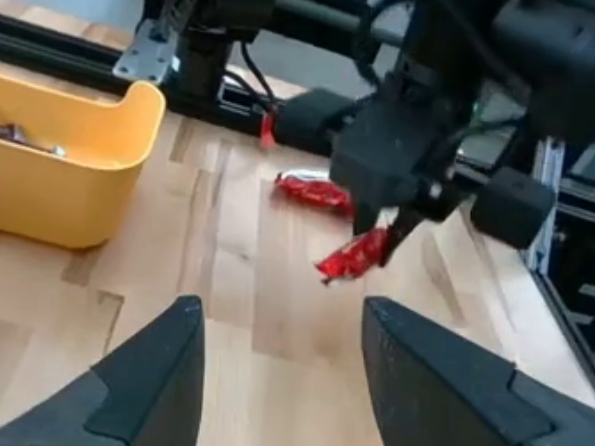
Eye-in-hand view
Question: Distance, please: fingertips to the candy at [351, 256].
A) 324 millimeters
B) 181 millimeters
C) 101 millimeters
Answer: A) 324 millimeters

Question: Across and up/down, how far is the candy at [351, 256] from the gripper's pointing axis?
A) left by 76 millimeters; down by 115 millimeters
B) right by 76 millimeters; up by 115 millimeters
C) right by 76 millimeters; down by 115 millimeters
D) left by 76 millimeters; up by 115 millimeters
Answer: C) right by 76 millimeters; down by 115 millimeters

